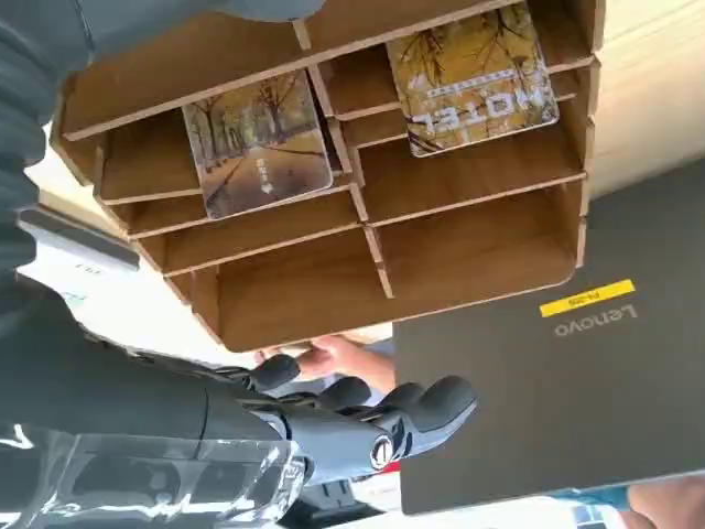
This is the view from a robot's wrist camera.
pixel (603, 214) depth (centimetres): 44.0
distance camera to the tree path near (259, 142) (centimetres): 20.0
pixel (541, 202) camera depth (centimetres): 26.8
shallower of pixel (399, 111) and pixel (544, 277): pixel (399, 111)
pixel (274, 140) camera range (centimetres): 19.9
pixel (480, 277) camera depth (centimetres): 26.0
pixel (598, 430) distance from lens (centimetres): 34.0
